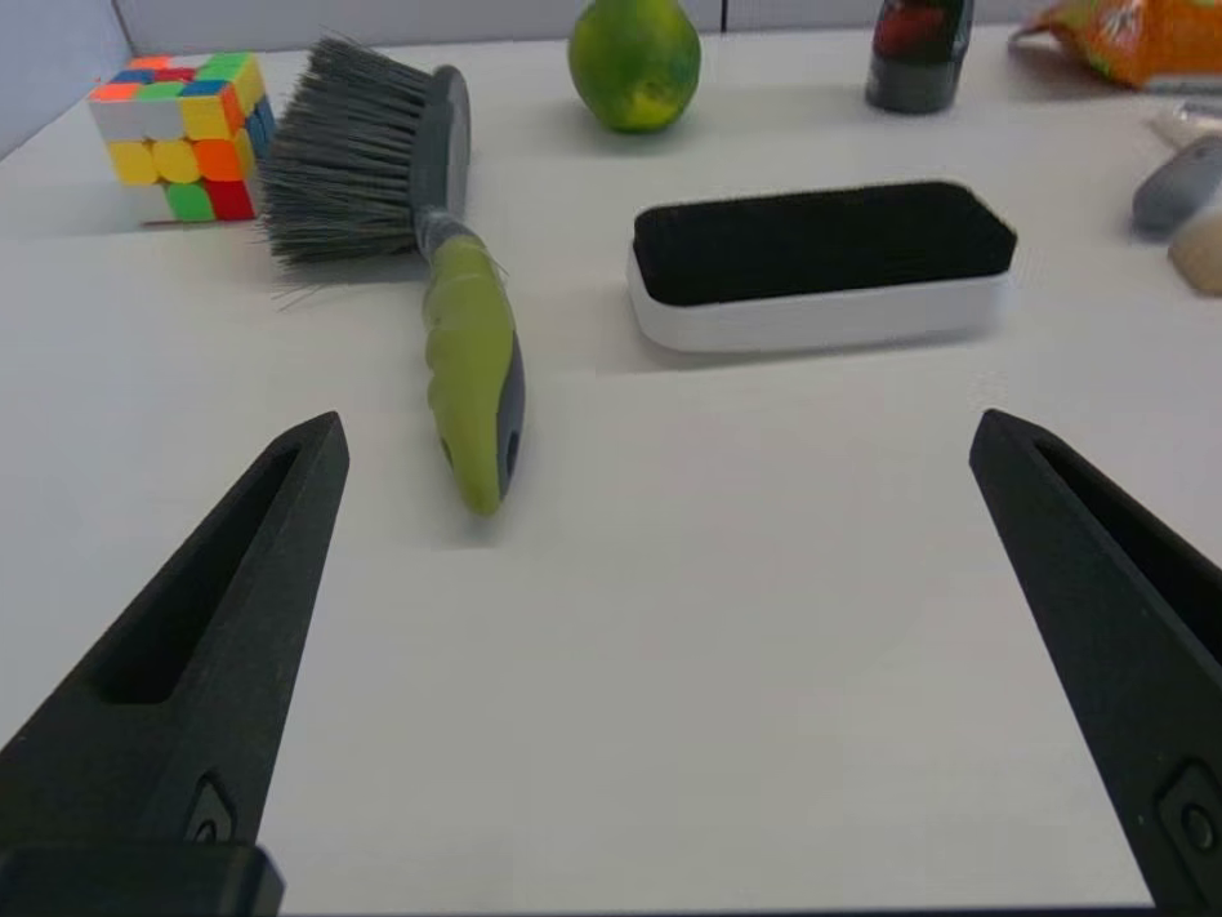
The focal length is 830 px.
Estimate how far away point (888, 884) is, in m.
0.16
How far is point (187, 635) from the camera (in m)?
0.08
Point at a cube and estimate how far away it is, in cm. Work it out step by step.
Position in the image: (179, 114)
Edge pixels: (179, 64), (185, 221)
Size in the image = sqrt((185 - 179)^2 + (221 - 64)^2) = 157 px
True size: about 6.6 cm
Depth = focal length * true size / size in the image = 830 * 6.6 / 157 = 34.9 cm
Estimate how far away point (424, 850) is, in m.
0.17
